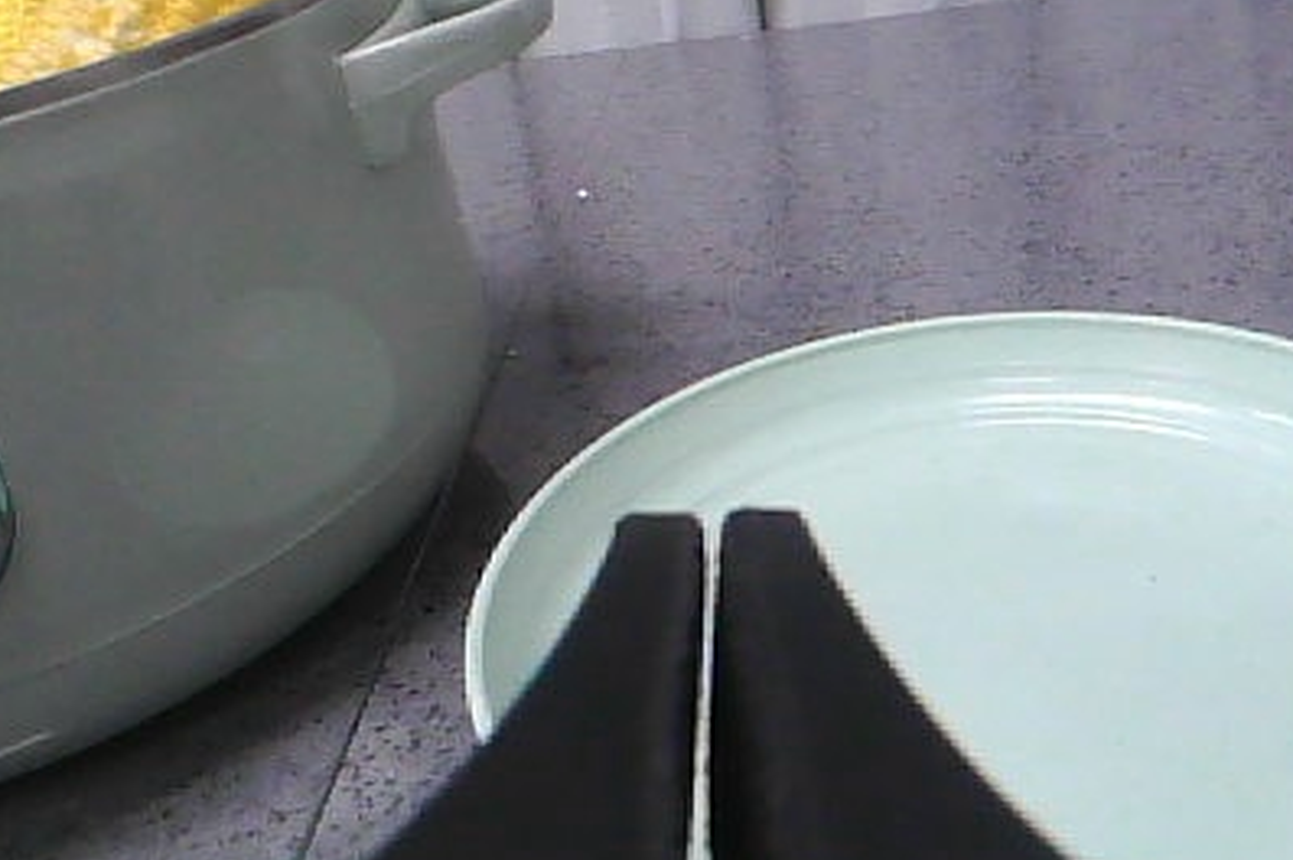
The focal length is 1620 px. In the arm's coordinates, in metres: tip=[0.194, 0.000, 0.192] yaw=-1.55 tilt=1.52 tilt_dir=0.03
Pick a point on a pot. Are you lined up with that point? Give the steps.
Pot: pixel (30, 441)
Where the gripper would land if lowered straight down: below the image
Error right in the image ≈ -0.120 m
Error up in the image ≈ 0.141 m
Image right, in the arm's axes = (cos(yaw), sin(yaw)) = (cos(-1.55), sin(-1.55)) = (0.021, -1.000)
Image up, in the arm's axes = (-sin(yaw), cos(yaw)) = (1.000, 0.021)
Move = error right × image right + error up × image up = -0.120 × (0.021, -1.000) + 0.141 × (1.000, 0.021) = (0.138, 0.123) m
Goal = tip + move = (0.194, 0.000) + (0.138, 0.123) = (0.332, 0.123) m
Distance to move = √(0.138² + 0.123²) = 0.185 m
Lined up (within 0.02 m)? 0.185 ≥ 0.02, so no
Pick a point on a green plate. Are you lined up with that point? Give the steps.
Green plate: pixel (1105, 607)
Where the gripper would land if lowered straight down: below the image
Error right in the image ≈ 0.064 m
Error up in the image ≈ 0.158 m
Image right, in the arm's axes = (cos(yaw), sin(yaw)) = (cos(-1.55), sin(-1.55)) = (0.021, -1.000)
Image up, in the arm's axes = (-sin(yaw), cos(yaw)) = (1.000, 0.021)
Move = error right × image right + error up × image up = 0.064 × (0.021, -1.000) + 0.158 × (1.000, 0.021) = (0.159, -0.061) m
Goal = tip + move = (0.194, 0.000) + (0.159, -0.061) = (0.353, -0.061) m
Distance to move = √(0.159² + (-0.061)²) = 0.170 m
Lined up (within 0.02 m)? 0.170 ≥ 0.02, so no
